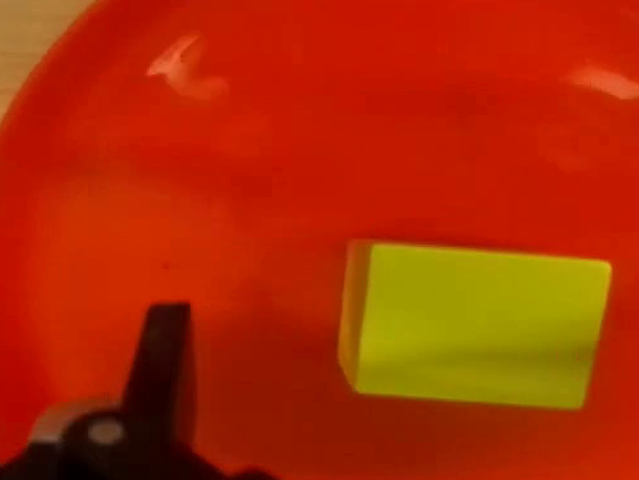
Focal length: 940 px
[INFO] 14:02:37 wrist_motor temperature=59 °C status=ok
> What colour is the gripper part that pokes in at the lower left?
The gripper part at the lower left is black.
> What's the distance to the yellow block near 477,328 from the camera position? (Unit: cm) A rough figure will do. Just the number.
20
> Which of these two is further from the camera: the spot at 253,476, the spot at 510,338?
spot at 510,338
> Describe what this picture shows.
A yellow-green rectangular block lies on a shiny red-orange round dish, with a dark gripper part at the lower left and a bit of light wood-like surface at the upper left corner.
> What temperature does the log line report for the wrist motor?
The log line reports a wrist motor temperature of 59 °C.
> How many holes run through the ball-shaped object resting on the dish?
It isn't ball-shaped; it's a rectangular block.
